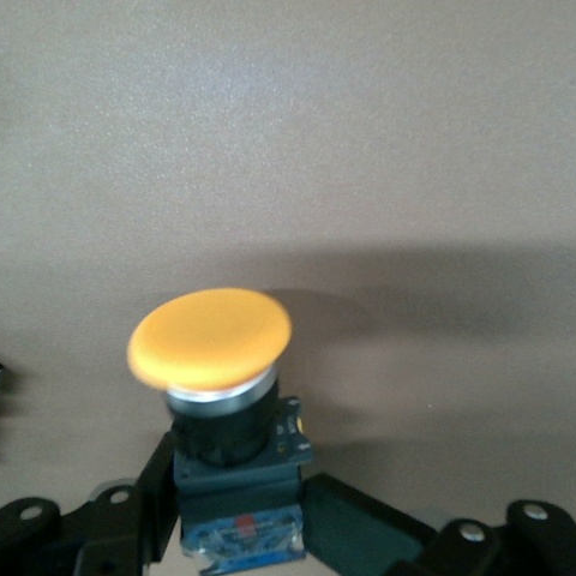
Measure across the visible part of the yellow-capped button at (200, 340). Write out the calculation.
True size ≈ 4.1 cm
Edge pixels: (129, 345), (289, 335)
Apparent size = √((289 − 129)² + (345 − 335)²) = 160 px
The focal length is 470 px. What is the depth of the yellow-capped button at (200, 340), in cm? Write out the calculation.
Distance from the camera = focal length × true size ÷ apparent size = 470 × 4.1 ÷ 160 = 12.0 cm
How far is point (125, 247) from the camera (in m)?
0.158
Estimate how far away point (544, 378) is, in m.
0.153
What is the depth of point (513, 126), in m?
0.141
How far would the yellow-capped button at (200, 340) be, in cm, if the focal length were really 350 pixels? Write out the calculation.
Distance from the camera = focal length × true size ÷ apparent size = 350 × 4.1 ÷ 160 = 9.0 cm
